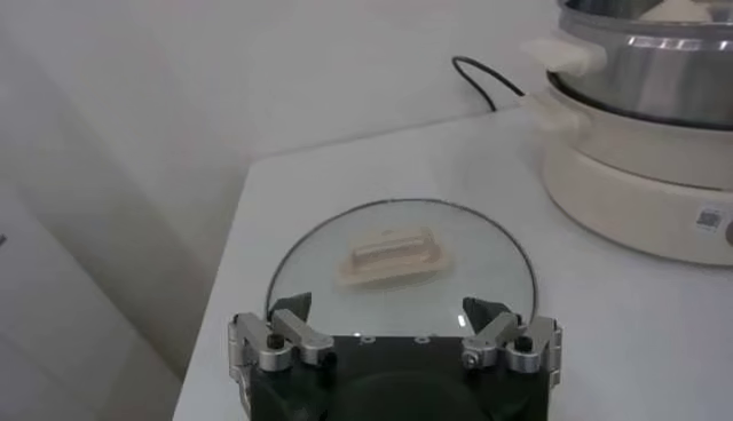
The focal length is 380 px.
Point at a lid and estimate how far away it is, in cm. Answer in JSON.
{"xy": [391, 263], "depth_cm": 38.0}
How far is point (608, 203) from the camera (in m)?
0.379
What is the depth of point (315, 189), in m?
0.578
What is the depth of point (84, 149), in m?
0.631
